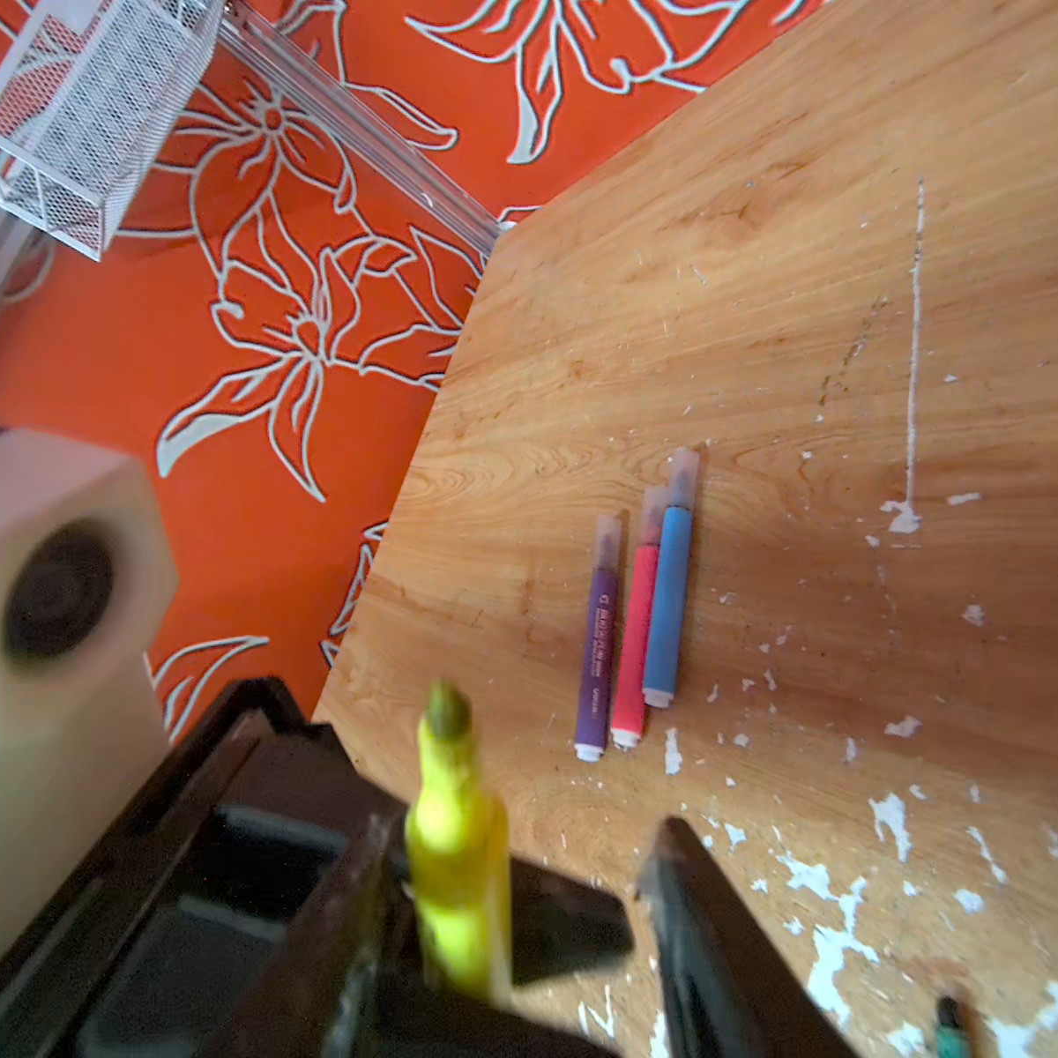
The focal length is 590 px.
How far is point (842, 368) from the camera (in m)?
0.291
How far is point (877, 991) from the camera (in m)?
0.190
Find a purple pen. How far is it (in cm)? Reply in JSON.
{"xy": [598, 643], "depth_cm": 33.6}
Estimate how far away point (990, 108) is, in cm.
28.0
